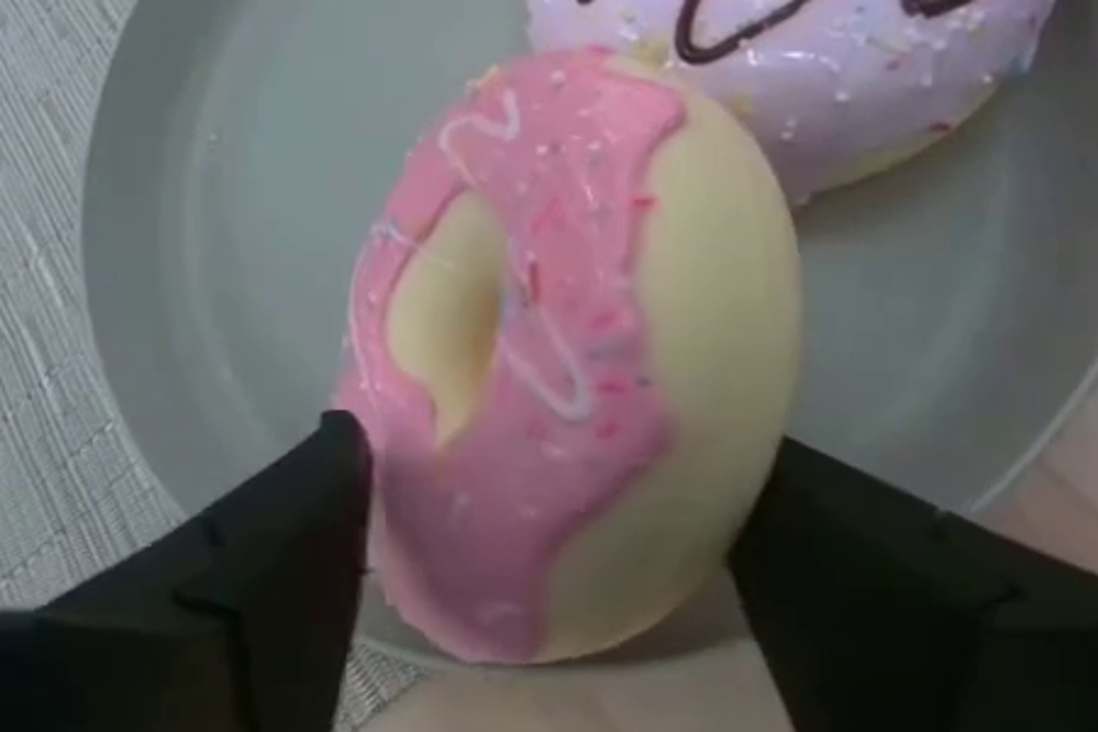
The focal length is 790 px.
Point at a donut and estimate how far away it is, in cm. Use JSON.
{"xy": [569, 372], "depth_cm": 7.9}
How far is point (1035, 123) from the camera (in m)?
0.123
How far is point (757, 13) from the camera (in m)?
0.114
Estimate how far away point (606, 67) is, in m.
0.089
